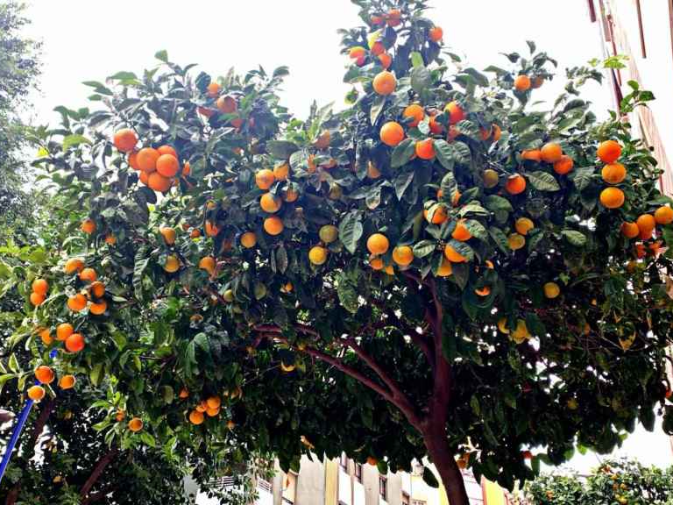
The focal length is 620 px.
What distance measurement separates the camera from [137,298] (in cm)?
326

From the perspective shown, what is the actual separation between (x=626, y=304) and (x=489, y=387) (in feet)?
3.45

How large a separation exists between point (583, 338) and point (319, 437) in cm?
187

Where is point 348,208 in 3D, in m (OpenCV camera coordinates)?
(0.06, -0.23, 3.24)

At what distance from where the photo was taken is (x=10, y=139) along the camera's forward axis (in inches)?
342

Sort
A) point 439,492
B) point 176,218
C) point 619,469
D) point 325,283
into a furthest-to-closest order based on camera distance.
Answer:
point 439,492, point 619,469, point 325,283, point 176,218

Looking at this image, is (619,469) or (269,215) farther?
(619,469)

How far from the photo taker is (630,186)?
116 inches

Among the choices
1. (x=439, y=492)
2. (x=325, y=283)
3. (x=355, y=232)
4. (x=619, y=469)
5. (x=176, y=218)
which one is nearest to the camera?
(x=355, y=232)

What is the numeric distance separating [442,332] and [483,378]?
868 millimetres

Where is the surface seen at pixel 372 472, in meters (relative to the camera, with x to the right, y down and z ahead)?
(1.53, 9.28, 25.94)

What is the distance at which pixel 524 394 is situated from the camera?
13.1ft

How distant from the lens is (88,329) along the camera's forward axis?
10.8 ft

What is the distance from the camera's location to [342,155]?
123 inches

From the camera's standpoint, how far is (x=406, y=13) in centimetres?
325

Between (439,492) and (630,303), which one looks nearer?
(630,303)

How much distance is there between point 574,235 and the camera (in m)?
2.76

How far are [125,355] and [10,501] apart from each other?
26.4 feet

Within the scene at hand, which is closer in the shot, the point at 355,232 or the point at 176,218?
the point at 355,232

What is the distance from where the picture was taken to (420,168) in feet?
9.58

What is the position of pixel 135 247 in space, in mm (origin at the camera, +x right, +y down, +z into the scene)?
(-1144, -28, 3487)

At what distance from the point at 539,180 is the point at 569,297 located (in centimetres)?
97

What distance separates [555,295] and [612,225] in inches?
22.6
